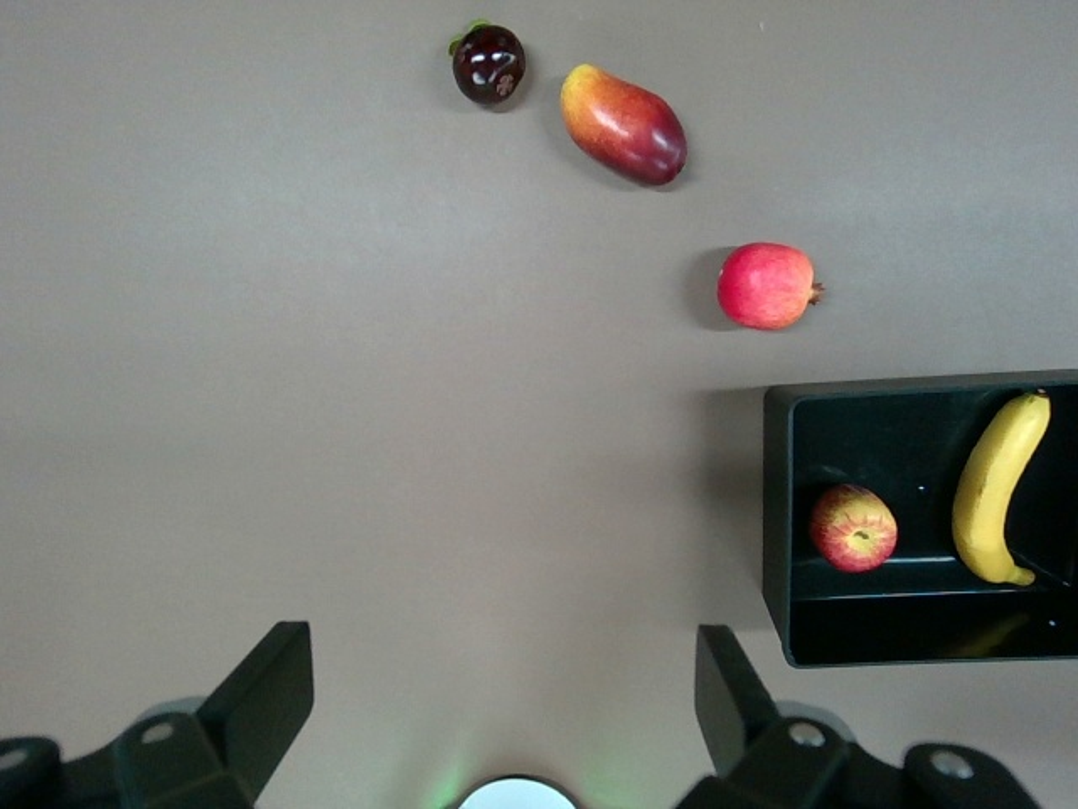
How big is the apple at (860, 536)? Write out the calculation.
Physical size: about 7.8 cm
Edges: (820, 496), (885, 561)
Size in the image = sqrt((885 - 820)^2 + (561 - 496)^2) = 92 px
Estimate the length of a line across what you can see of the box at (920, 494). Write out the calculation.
Physical size: about 24.4 cm
Edges: (916, 379), (926, 660)
Size in the image = sqrt((926 - 916)^2 + (660 - 379)^2) = 281 px
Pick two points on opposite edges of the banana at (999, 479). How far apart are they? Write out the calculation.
Physical size: about 17.4 cm
Edges: (989, 582), (1007, 401)
Size in the image = sqrt((1007 - 989)^2 + (582 - 401)^2) = 182 px
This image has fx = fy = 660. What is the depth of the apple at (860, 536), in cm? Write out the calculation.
Depth = focal length * physical size / size in the image = 660 * 7.8 / 92 = 56.0 cm
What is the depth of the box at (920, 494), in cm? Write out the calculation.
Depth = focal length * physical size / size in the image = 660 * 24.4 / 281 = 57.3 cm
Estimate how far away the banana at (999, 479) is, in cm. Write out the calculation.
Depth = focal length * physical size / size in the image = 660 * 17.4 / 182 = 63.1 cm
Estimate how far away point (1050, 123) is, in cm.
55.9
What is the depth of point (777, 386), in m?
0.600
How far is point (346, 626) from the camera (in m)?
0.691
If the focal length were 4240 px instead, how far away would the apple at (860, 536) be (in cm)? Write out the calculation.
Depth = focal length * physical size / size in the image = 4240 * 7.8 / 92 = 359.5 cm
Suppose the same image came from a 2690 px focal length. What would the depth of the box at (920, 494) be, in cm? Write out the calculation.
Depth = focal length * physical size / size in the image = 2690 * 24.4 / 281 = 233.6 cm
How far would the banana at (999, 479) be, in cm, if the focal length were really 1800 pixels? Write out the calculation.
Depth = focal length * physical size / size in the image = 1800 * 17.4 / 182 = 172.1 cm
